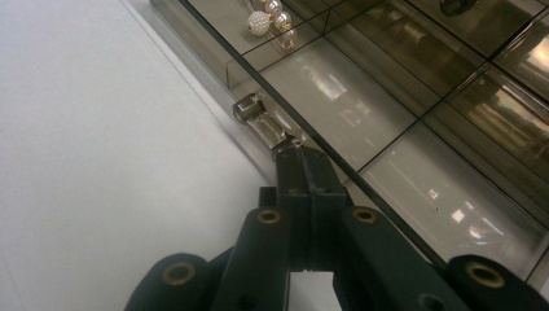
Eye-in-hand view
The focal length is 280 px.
Query: What's the range from the camera to the surface at (333, 252) in cm?
Result: 7.3 centimeters
Query: What distance is the surface at (271, 55) from the camera at in cm?
Result: 15.3 centimeters
Query: What is the distance between the camera and the beads at pixel (267, 17) in cm?
Result: 15.9 centimeters
Query: distance from camera to the surface at (180, 169) in cm?
Result: 11.8 centimeters
Query: Now determine: the surface at (45, 280) or the surface at (277, 73), which is farther from the camera?
Result: The surface at (277, 73)
Query: How much distance separates the camera from the surface at (490, 105) in cm?
Result: 12.5 centimeters
Query: Compute the depth of the surface at (354, 232) in camera coordinates. I need it in cm.
Result: 6.1 centimeters
